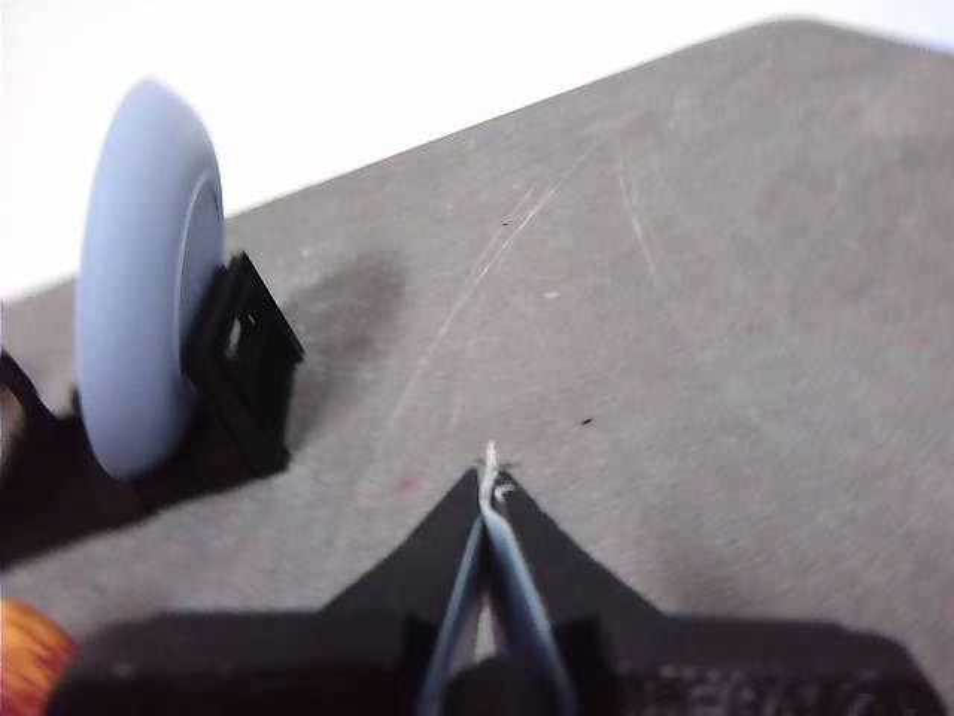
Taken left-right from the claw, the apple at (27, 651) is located 6.4 inches to the left.
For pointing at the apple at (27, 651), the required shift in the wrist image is down.
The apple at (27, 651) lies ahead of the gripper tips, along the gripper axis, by 2.6 inches.
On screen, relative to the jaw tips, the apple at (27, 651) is lower.
